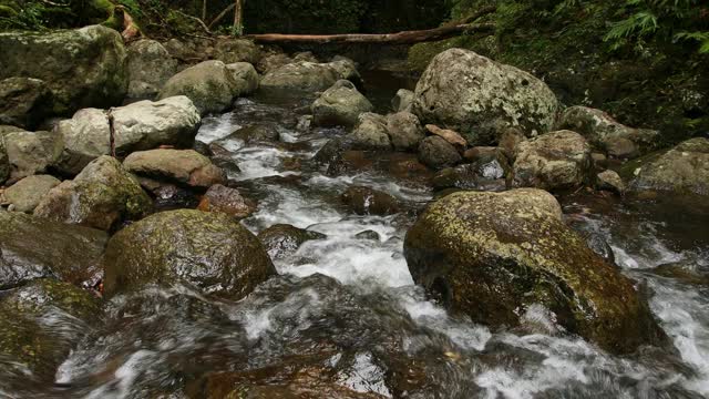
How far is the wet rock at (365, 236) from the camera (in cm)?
587.5
